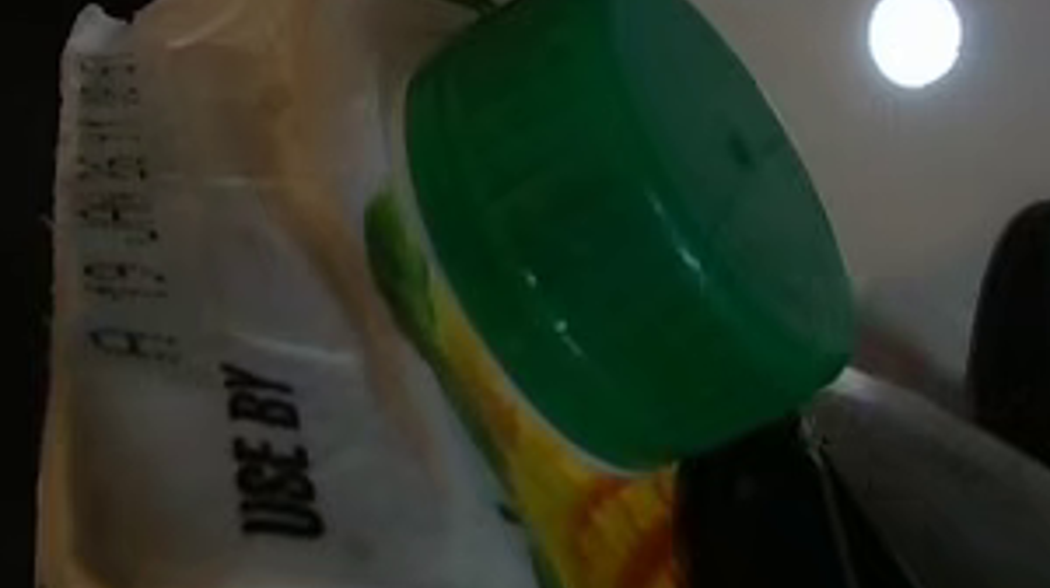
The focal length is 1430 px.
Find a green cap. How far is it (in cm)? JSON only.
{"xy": [628, 229], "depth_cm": 6.9}
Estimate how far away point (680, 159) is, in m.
0.071
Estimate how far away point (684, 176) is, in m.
0.070
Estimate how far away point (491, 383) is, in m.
0.073
